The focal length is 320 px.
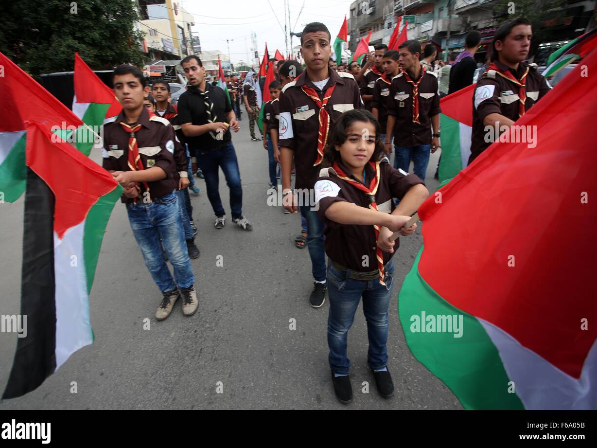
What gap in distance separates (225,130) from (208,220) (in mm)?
1577

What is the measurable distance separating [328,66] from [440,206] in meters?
1.77

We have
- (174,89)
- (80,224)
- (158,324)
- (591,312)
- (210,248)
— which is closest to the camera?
(591,312)

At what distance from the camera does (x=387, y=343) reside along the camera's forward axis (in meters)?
2.53

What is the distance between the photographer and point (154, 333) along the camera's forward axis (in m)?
2.81

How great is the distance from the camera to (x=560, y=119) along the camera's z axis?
4.07ft

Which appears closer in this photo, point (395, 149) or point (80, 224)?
point (80, 224)

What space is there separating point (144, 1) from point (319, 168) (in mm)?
55502

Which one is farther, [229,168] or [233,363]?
[229,168]

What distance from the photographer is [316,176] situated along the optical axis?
2823 mm

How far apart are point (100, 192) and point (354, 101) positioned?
205cm

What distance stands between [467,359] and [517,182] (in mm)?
779

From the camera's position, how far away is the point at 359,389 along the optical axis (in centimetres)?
217

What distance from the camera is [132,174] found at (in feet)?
7.76

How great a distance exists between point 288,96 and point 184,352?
2.25m

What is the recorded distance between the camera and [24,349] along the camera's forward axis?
163 cm

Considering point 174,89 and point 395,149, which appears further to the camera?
point 174,89

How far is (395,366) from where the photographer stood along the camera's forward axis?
233cm

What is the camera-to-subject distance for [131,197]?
2.56 metres

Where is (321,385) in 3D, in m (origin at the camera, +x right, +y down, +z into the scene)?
(0.15, 1.10, 2.22)

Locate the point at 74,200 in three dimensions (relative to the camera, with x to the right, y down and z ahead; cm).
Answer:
(-144, -15, 204)

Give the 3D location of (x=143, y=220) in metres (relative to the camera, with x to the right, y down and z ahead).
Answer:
(-1.34, -0.03, 2.74)

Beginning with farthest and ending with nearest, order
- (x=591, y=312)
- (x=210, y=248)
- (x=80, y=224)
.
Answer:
(x=210, y=248)
(x=80, y=224)
(x=591, y=312)
